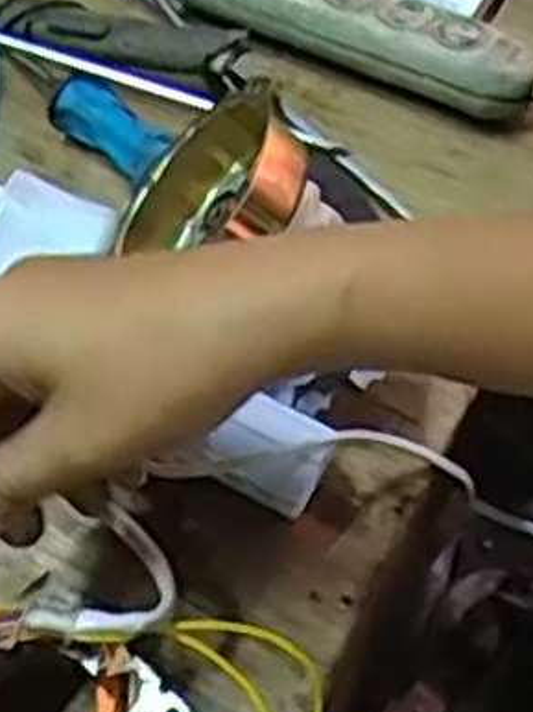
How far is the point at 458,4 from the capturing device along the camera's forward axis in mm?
580

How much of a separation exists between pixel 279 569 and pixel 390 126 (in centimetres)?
21.2

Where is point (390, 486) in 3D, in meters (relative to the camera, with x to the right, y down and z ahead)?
(0.047, 0.049, 0.482)

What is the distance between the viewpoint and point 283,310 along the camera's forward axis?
32.7cm

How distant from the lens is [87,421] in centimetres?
34.1

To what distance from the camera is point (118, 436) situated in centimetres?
34.0

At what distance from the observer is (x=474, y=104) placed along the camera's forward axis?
1.777ft

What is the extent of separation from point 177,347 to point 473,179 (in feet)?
0.837

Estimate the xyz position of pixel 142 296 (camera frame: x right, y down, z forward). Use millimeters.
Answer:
(-32, -16, 339)

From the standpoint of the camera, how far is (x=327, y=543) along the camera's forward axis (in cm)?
46.8

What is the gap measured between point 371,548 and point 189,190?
15.5 cm

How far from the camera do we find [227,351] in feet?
1.088

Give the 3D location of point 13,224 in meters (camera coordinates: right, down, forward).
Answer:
(-0.090, -0.048, 0.464)

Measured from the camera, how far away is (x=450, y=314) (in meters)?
0.337

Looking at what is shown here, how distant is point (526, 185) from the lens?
54.9 centimetres
